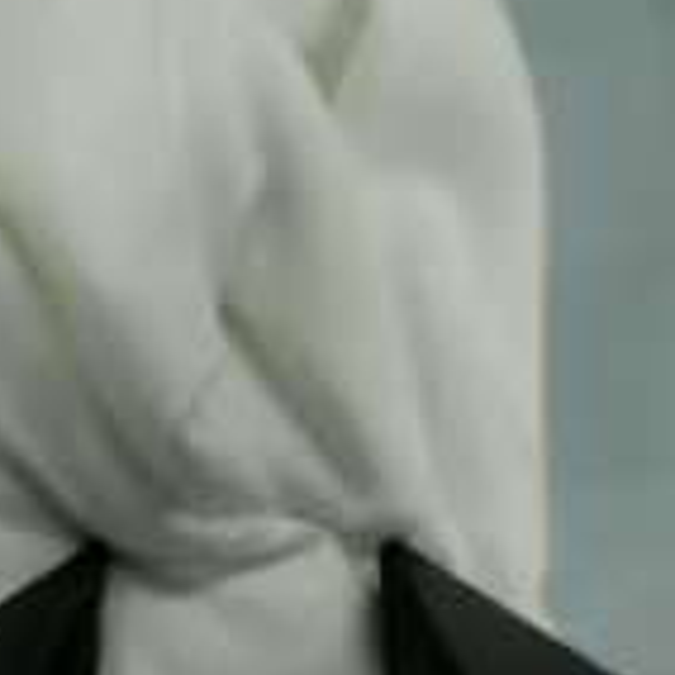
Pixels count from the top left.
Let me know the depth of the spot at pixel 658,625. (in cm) Approximately 22.7 centimeters.
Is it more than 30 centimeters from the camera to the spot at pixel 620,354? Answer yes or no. No.
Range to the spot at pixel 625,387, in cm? 21.9 centimeters, roughly.
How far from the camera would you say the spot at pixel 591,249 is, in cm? It's roughly 21.3 centimeters from the lens.
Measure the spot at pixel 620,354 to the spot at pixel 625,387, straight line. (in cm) The distance is about 0.7 centimeters.
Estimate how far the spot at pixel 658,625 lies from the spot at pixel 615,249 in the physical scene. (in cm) Roughly 7.7 centimeters.
